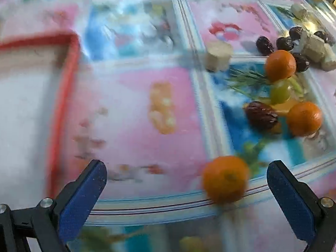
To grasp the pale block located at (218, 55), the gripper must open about 2.5 cm.
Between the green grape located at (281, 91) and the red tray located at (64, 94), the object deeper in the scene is the green grape.
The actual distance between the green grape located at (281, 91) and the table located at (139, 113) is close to 12.8 cm.
